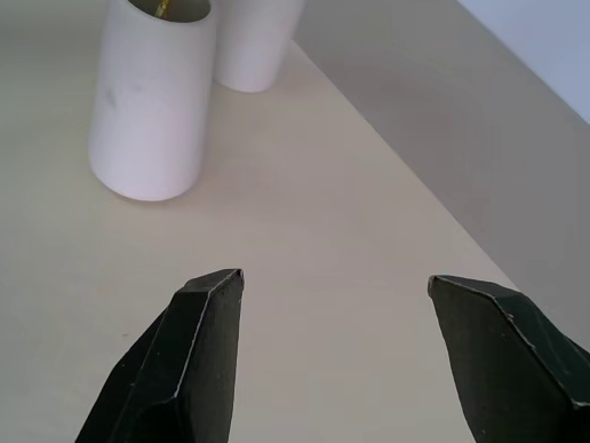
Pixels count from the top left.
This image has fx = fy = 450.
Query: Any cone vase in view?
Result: yep
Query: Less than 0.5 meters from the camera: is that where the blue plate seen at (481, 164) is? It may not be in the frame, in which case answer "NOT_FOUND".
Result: NOT_FOUND
